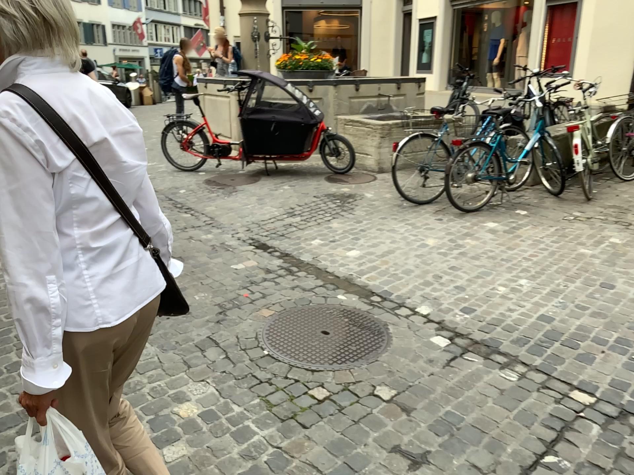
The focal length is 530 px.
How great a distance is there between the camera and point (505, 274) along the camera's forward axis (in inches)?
143

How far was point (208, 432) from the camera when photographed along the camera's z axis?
2.09 meters

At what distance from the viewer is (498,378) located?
8.20ft

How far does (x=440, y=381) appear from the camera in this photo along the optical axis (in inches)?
97.5

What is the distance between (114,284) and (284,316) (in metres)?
1.97

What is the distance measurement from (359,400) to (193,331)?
106 centimetres

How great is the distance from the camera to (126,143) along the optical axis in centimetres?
116

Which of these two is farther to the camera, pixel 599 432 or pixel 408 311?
pixel 408 311

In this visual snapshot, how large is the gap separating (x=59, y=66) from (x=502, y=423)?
2039 mm

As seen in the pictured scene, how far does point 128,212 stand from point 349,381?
5.16 feet

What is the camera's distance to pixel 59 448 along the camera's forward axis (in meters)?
1.14

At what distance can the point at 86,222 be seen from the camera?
1.11m

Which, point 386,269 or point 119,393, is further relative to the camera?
point 386,269

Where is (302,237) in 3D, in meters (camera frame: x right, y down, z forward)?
(-0.08, 0.00, 4.49)

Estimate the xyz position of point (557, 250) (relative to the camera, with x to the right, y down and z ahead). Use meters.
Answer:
(1.86, 0.09, 3.99)

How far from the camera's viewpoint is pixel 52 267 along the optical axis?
1.03 m

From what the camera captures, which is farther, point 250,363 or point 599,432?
point 250,363

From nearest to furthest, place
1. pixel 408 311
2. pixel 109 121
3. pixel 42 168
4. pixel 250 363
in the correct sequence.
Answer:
1. pixel 42 168
2. pixel 109 121
3. pixel 250 363
4. pixel 408 311

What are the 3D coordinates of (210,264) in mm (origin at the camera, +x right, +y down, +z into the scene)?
(-751, 200, 3912)

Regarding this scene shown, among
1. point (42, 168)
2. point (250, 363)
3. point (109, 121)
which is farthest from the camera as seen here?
point (250, 363)

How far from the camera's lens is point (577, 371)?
256cm

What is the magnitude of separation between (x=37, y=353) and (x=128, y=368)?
36 cm

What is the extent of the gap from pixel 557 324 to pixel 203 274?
229 centimetres
